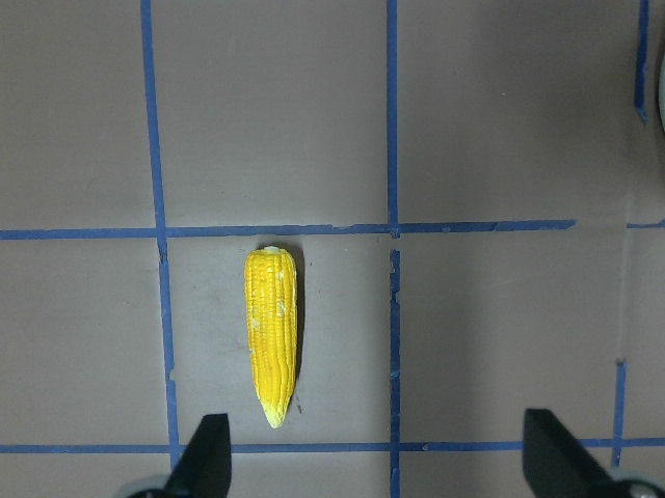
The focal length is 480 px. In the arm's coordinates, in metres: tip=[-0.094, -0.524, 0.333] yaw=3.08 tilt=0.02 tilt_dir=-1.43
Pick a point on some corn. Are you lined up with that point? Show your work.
Corn: pixel (268, 267)
Where the gripper would land: (351, 277)
Gap right in the picture: about -0.078 m
Gap up in the picture: about 0.018 m
Picture right, in the arm's axes = (cos(yaw), sin(yaw)) = (cos(3.08), sin(3.08)) = (-0.998, 0.062)
Picture up, in the arm's axes = (-sin(yaw), cos(yaw)) = (-0.062, -0.998)
Move = gap right * picture right + gap up * picture up = -0.078 * (-0.998, 0.062) + 0.018 * (-0.062, -0.998) = (0.077, -0.023) m
New position = tip + move = (-0.094, -0.524) + (0.077, -0.023) = (-0.017, -0.547) m
Distance to move = sqrt(0.077^2 + (-0.023)^2) = 0.080 m
Lined up (within 0.02 m)? 0.080 >= 0.02, so no
